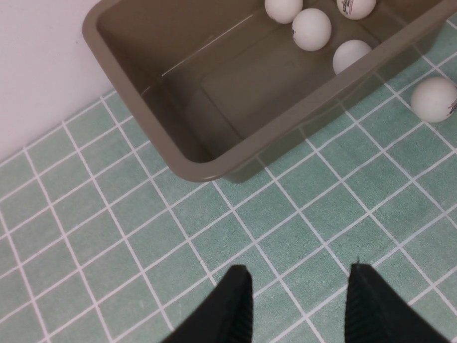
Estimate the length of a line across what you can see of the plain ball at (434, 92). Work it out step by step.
Physical size ~ 3.9 cm
Edge pixels: (434, 77), (434, 122)
Size in pixels = 122 - 77 = 45 px
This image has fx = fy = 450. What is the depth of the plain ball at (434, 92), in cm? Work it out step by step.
Distance from the camera = focal length * physical size / size in pixels = 450 * 3.9 / 45 = 39.0 cm
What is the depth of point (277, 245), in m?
0.394
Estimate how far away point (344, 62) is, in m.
0.419
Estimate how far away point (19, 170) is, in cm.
47.2
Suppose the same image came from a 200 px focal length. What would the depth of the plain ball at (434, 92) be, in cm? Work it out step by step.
Distance from the camera = focal length * physical size / size in pixels = 200 * 3.9 / 45 = 17.3 cm
